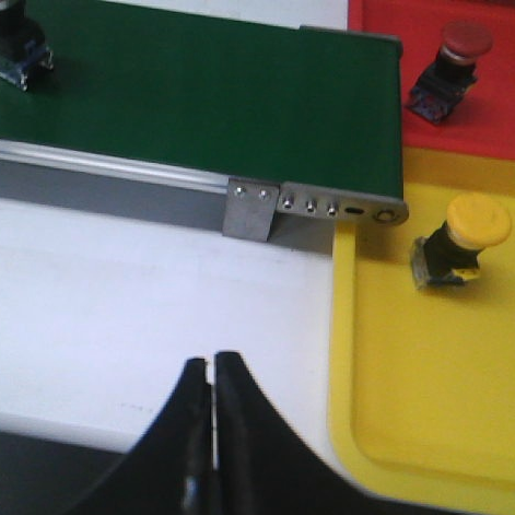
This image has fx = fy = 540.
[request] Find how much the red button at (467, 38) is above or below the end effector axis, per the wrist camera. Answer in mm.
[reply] 76 millimeters up
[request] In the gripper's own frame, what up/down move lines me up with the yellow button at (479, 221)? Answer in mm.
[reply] 26 millimeters down
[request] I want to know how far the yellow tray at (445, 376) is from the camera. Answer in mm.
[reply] 344 millimeters
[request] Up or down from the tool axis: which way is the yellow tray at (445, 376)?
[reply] down
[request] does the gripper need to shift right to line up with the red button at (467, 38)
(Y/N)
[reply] Y
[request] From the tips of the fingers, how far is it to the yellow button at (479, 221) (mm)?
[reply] 261 millimeters
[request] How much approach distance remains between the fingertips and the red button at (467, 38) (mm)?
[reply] 332 millimeters
